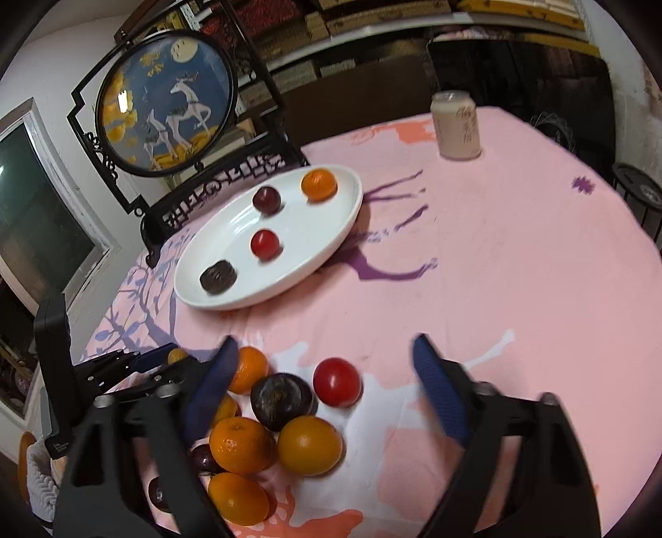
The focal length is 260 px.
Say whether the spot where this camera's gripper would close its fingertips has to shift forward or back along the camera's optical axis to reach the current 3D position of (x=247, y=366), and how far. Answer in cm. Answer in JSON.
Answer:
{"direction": "forward", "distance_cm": 3.1}

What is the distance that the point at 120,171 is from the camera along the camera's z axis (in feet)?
3.240

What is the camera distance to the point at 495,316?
143 mm

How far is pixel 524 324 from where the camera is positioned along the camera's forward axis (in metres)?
0.128

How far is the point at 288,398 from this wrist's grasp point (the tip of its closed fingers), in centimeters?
5.1

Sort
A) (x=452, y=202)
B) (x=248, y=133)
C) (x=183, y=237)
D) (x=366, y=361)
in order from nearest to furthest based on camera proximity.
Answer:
(x=366, y=361) < (x=452, y=202) < (x=183, y=237) < (x=248, y=133)

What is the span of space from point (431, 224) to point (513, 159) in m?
0.184

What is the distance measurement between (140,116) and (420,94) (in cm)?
99.0

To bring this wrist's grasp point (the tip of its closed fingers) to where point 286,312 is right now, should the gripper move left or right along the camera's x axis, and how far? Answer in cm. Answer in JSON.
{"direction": "left", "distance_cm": 3.7}

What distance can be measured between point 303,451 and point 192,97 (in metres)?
0.531

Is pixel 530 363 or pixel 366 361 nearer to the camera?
pixel 530 363

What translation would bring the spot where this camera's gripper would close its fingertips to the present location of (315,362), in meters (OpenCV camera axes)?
(-0.010, 0.030, 0.047)

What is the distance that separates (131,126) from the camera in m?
0.324

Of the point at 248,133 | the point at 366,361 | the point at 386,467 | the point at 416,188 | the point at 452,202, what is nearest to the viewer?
the point at 386,467

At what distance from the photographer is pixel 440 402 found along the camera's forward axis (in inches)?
3.04

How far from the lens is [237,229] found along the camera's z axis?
0.363 metres

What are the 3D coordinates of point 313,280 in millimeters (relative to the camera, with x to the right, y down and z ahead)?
(-13, 9, 235)

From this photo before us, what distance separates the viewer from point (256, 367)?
0.161 meters

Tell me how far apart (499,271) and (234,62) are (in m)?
0.515

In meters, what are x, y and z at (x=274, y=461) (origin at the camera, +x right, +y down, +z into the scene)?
(-0.035, 0.125, 0.130)

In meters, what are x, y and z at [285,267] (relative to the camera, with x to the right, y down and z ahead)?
(-0.042, -0.003, 0.254)

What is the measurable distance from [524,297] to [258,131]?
1253 mm

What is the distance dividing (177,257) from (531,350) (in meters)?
0.498

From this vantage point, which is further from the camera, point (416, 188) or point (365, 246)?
point (416, 188)

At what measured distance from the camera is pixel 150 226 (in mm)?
456

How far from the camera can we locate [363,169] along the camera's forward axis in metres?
0.360
